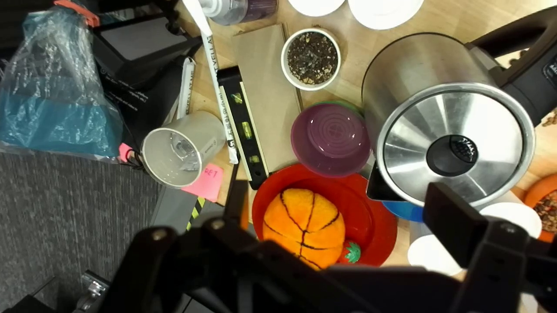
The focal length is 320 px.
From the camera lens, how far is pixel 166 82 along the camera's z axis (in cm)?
52.5

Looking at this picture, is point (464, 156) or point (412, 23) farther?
point (412, 23)

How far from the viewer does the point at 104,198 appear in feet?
6.663

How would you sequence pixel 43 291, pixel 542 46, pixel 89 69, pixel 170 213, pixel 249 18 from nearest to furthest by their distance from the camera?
pixel 542 46 → pixel 249 18 → pixel 89 69 → pixel 170 213 → pixel 43 291

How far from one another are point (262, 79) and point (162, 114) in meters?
0.192

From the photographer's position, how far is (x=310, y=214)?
50.1 centimetres

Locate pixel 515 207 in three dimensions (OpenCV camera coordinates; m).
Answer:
(0.297, 0.064, 0.402)

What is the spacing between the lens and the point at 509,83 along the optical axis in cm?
23.7

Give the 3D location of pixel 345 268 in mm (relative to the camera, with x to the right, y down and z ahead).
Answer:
(20, 33, 95)

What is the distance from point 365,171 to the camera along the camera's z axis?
52.7 cm

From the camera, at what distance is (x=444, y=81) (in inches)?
9.69

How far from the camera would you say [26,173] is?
211.7cm

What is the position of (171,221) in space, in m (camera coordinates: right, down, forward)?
(-0.662, 0.397, 1.963)

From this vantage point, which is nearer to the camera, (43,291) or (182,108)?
(182,108)

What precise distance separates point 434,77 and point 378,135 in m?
0.064

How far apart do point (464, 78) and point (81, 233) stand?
257.6 centimetres

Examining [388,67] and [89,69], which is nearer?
[388,67]

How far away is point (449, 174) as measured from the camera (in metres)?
0.264

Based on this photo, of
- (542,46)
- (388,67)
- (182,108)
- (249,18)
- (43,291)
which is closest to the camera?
(542,46)

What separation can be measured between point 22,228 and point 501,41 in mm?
3042

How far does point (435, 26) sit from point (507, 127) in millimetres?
229

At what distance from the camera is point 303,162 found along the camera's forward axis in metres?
0.498

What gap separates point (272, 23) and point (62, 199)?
2.260 m
